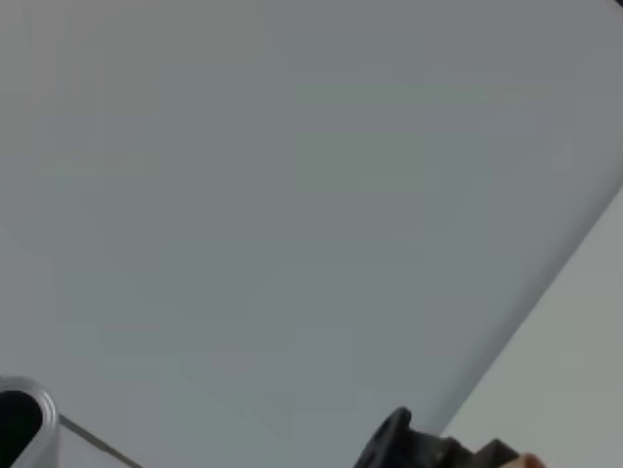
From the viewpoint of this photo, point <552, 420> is 68.2 centimetres away.
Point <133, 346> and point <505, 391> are 22.4 centimetres apart.
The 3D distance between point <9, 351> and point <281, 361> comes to 16.1 centimetres.
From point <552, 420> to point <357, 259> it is 15.3 centimetres.
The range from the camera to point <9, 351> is 69.5 centimetres.
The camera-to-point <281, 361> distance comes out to 74.3 centimetres.
